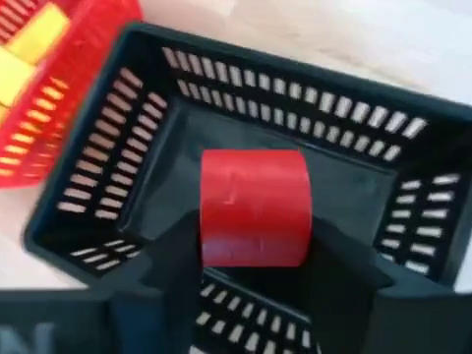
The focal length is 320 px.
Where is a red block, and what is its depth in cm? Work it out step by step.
Location: (255, 188)
Edge pixels: (255, 150), (255, 266)
Size in pixels = 266 - 150 = 116 px
True size ≈ 3.4 cm
Depth = focal length * true size / size in pixels = 320 * 3.4 / 116 = 9.4 cm
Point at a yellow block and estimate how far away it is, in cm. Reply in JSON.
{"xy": [4, 74], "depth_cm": 18.9}
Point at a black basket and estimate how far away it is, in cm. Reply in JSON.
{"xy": [192, 93], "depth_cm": 18.6}
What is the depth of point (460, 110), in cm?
11.2
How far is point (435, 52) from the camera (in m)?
0.168
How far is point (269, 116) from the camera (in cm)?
17.2
